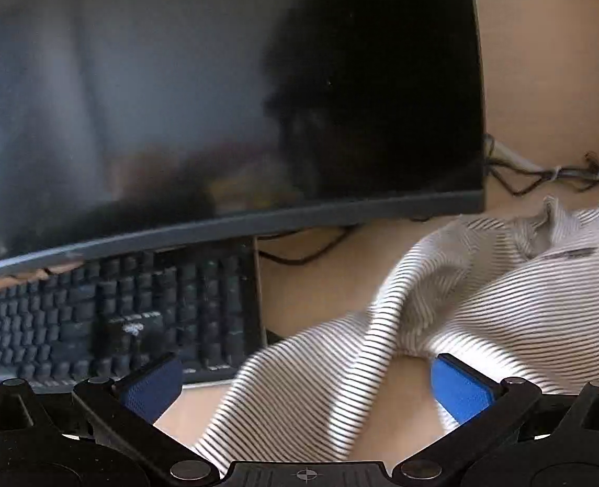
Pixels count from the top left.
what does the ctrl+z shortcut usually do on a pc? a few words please undoes the last action
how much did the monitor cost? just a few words can't tell from the photo
In terms of depth, which comes first from the camera: the spot at (248, 480) or the sweater located at (540, 314)? The spot at (248, 480) is nearer the lens.
Can you tell how far the large dark monitor located at (172, 72) is from the camera? Roughly is fine. 24 cm from the camera.
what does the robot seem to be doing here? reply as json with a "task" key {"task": "probably picking up or folding the striped garment on the desk"}
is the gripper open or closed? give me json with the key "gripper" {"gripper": "open"}
